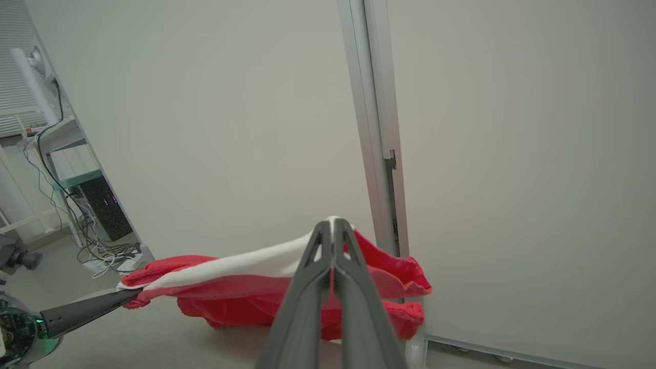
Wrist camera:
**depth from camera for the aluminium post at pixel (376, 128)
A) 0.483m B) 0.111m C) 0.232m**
A) 0.483m

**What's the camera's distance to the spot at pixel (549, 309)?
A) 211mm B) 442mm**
B) 442mm

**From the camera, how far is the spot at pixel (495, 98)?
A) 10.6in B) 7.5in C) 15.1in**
C) 15.1in

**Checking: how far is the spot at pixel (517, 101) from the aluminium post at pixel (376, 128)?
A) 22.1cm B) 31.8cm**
A) 22.1cm

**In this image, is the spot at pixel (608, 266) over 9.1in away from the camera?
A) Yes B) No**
A) Yes

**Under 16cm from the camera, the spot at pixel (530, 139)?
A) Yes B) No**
B) No

